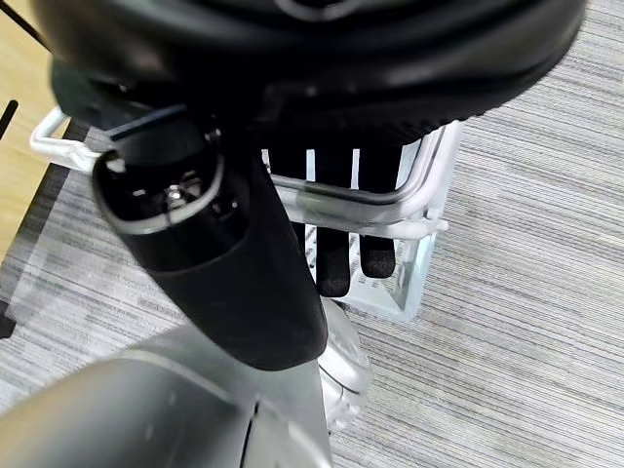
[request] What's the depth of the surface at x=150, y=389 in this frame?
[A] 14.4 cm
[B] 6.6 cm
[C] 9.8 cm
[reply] C
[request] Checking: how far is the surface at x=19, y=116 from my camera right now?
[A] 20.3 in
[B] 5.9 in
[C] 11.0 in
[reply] A
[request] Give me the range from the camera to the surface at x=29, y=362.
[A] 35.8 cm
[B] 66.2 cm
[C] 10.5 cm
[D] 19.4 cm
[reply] B
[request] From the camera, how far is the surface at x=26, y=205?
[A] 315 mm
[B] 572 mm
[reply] B
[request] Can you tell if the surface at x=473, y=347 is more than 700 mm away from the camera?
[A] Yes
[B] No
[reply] B
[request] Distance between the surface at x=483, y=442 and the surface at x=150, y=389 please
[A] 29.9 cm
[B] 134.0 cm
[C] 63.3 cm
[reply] C
